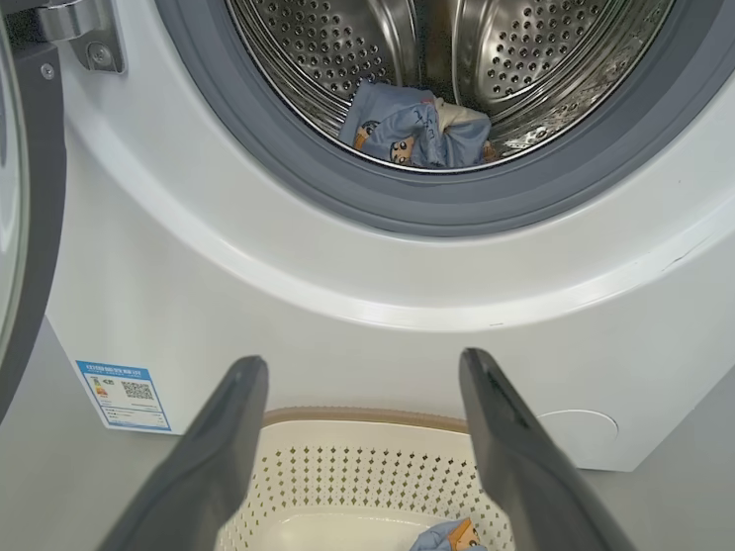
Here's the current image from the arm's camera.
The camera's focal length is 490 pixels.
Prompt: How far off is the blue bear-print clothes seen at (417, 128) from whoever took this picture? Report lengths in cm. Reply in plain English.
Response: About 45.4 centimetres from the camera.

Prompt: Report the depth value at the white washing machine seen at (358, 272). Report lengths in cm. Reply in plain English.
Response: About 36.0 centimetres from the camera.

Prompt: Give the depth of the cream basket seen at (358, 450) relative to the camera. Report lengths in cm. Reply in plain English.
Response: I'd say 43.3 centimetres.

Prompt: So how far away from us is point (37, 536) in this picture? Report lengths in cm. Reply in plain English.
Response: Somewhere near 42.5 centimetres.

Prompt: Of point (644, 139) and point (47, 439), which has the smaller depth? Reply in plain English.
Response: Looks like point (644, 139).

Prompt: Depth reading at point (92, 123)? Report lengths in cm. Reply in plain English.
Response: It's about 28.3 centimetres away.

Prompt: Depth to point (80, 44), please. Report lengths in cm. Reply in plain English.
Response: Somewhere near 25.4 centimetres.

